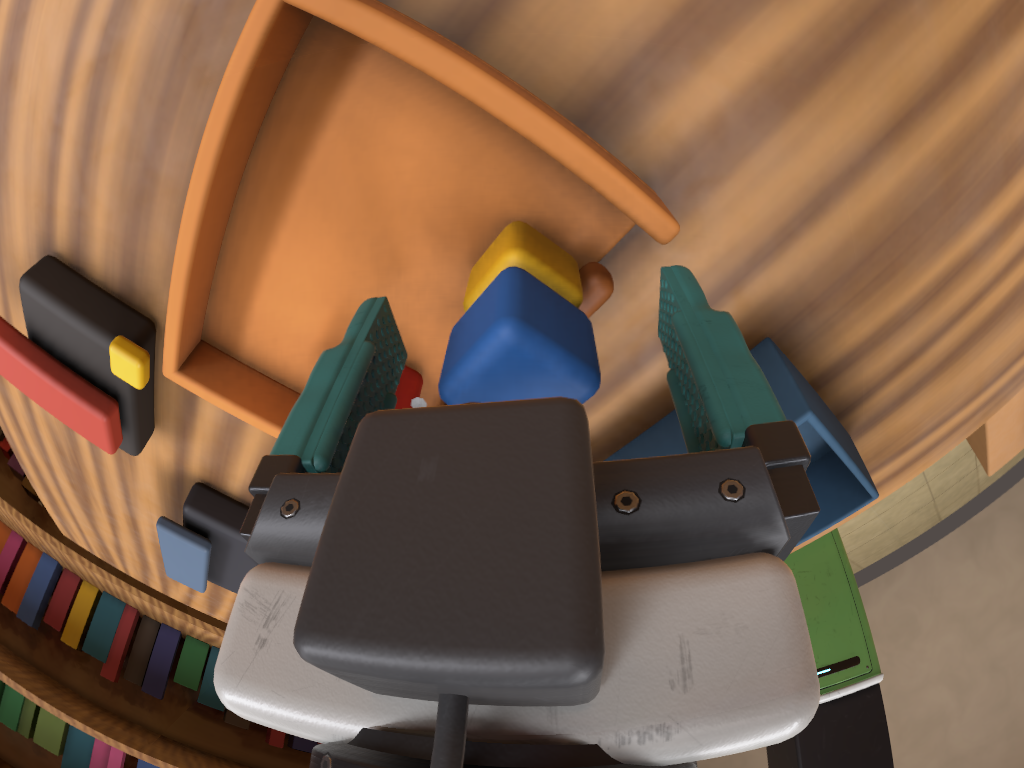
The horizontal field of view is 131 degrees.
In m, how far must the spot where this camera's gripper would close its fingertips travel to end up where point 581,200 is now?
0.05

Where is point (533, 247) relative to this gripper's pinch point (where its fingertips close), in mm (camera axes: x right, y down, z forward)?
(3, -21, -9)

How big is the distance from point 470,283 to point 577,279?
1.53 inches

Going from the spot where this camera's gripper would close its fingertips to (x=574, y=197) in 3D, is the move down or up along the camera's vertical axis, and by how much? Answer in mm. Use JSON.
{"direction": "up", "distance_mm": 44}

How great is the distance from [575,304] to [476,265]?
4.3cm

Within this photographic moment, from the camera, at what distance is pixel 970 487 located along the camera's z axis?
177.5 cm

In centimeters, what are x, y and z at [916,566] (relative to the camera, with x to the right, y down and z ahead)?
(332.6, 150.1, 238.7)

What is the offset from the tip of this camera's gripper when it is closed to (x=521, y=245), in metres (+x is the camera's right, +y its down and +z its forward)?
(-0.001, -0.020, -0.013)

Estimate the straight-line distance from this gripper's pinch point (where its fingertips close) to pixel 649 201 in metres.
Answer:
0.06

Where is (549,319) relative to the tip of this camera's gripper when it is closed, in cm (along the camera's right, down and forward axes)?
(0.6, 0.7, -3.1)

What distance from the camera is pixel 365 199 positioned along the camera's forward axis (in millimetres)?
158

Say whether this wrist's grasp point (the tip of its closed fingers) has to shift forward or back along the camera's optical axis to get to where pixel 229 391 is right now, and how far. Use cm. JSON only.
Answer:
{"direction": "forward", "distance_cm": 4.5}

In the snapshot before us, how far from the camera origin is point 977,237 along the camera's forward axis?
14.4 cm

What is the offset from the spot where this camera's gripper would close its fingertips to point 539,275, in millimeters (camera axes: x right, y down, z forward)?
(4, -10, -13)

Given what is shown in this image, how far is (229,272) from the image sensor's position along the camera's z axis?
0.18 meters

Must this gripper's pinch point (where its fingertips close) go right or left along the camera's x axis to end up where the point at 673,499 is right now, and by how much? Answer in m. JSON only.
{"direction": "right", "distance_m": 0.021}

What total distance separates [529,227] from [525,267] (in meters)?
0.03

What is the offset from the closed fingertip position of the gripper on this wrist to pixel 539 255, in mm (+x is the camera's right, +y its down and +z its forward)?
(5, -18, -10)

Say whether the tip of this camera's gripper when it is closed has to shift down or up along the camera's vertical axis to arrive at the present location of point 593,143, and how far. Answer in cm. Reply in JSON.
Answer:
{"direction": "up", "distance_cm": 5.4}

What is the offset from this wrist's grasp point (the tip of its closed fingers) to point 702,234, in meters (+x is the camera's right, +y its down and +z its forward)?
(0.076, -0.038, 0.014)
